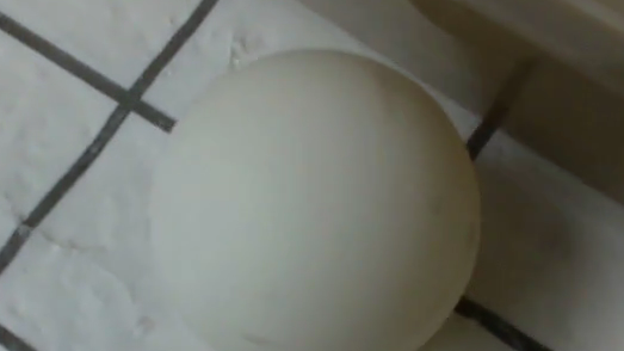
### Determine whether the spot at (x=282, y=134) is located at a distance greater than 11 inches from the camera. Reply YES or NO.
NO

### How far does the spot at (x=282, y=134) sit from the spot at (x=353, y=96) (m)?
0.01 meters

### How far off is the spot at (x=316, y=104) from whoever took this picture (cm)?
13 centimeters

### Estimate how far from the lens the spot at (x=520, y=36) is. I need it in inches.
4 inches

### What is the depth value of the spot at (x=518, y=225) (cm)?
15 centimeters

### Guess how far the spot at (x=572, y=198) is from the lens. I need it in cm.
15 centimeters

